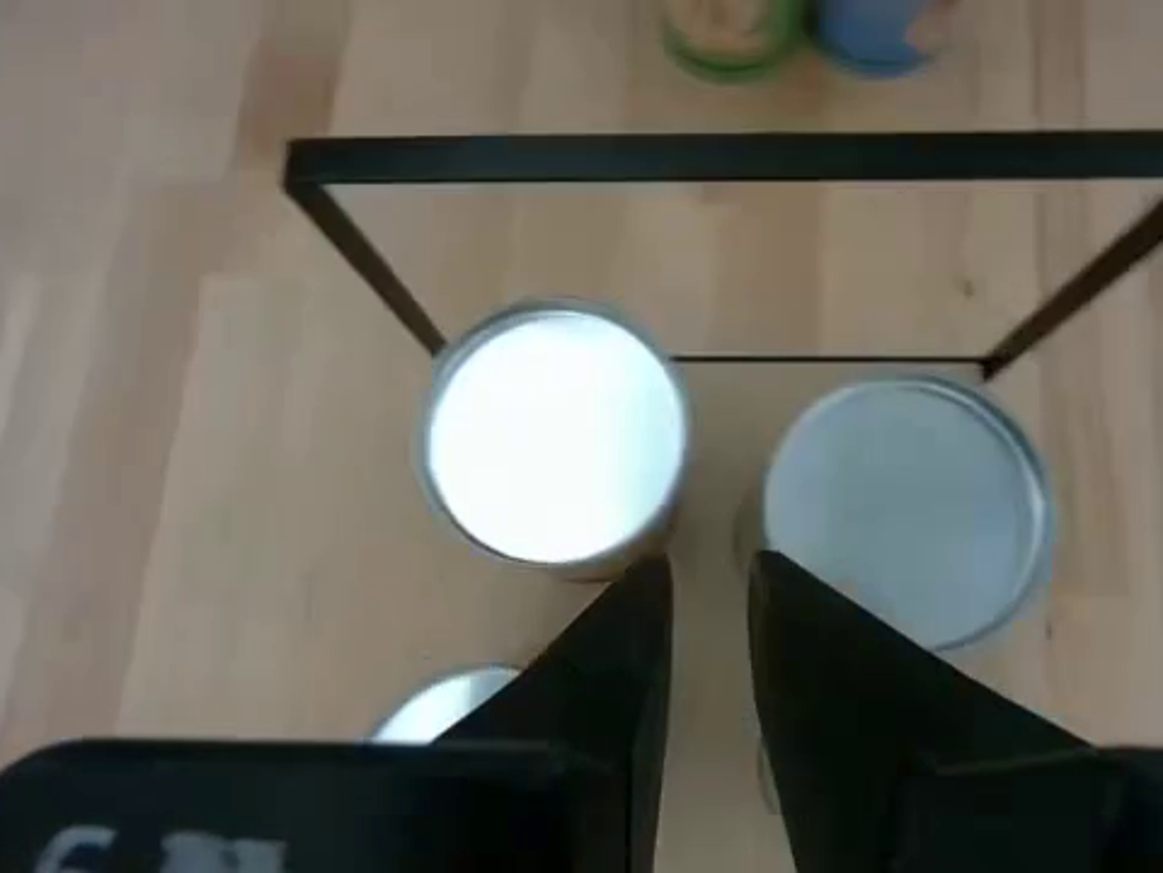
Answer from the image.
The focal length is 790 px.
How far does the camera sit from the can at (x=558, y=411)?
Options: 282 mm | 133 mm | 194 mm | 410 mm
194 mm
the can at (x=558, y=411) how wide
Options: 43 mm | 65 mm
65 mm
